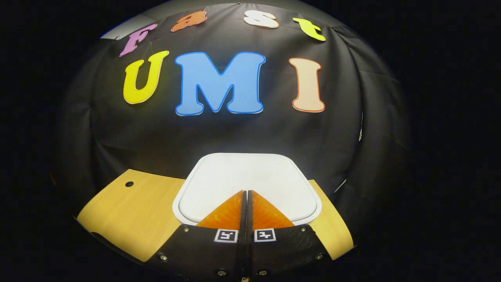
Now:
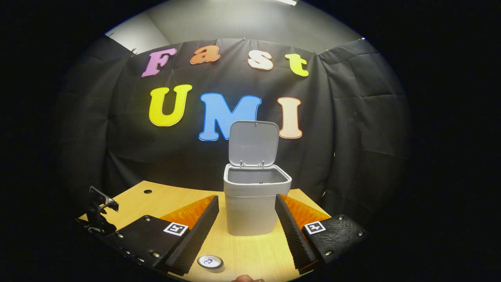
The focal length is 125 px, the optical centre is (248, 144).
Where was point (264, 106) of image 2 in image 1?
[270, 67]
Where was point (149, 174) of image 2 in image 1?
[134, 162]
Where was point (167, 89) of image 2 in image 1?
[142, 61]
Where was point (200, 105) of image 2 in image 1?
[176, 70]
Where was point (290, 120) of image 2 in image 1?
[308, 87]
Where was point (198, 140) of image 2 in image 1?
[176, 116]
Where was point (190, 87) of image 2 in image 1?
[167, 52]
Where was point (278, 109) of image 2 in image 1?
[291, 72]
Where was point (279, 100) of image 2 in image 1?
[292, 61]
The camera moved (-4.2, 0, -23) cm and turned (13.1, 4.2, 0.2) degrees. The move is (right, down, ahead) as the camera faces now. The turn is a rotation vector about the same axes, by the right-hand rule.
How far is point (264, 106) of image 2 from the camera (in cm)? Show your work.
Same point in image 1: (270, 67)
Lens distortion: too large to triangulate
Depth by eye: about 69.7 cm
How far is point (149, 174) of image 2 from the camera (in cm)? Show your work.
Same point in image 1: (134, 162)
Lens distortion: too large to triangulate
Depth by eye: about 61.6 cm
